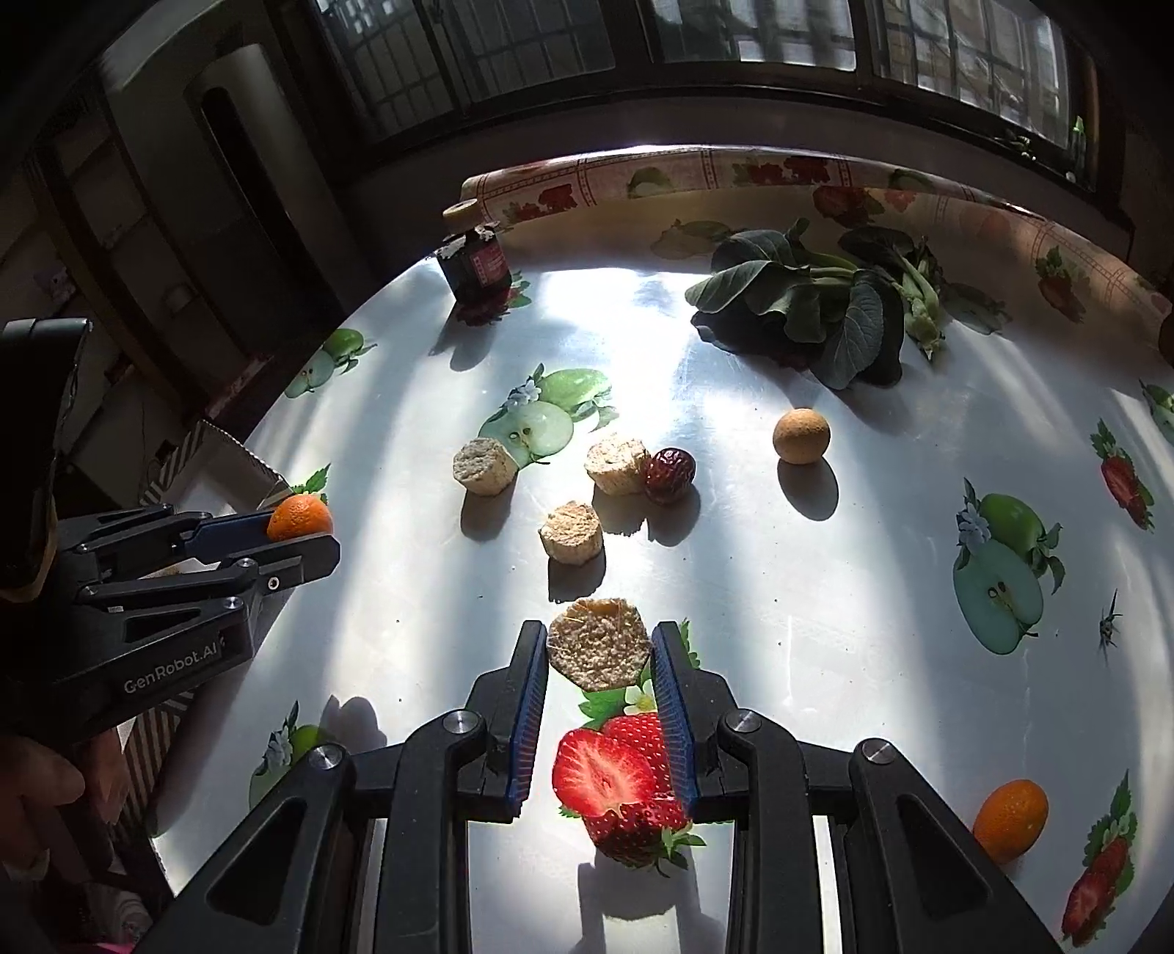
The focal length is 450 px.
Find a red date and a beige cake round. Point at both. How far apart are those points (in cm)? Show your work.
Red date: at (670, 474), depth: about 19.6 cm
Beige cake round: at (599, 644), depth: about 11.3 cm
Gap in the image plane: about 6.2 cm
Depth gap = 19.6 - 11.3 = 8.3 cm
Straight-line distance = sqrt(gap in the image plane^2 + depth gap^2) = sqrt(6.2^2 + 8.3^2) = 10.4 cm
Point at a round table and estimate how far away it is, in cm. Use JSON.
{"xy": [734, 588], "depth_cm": 18.0}
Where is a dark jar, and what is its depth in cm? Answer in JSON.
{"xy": [475, 270], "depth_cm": 34.3}
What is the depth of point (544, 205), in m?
0.386
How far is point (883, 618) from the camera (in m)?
0.156
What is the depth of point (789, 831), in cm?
4.8
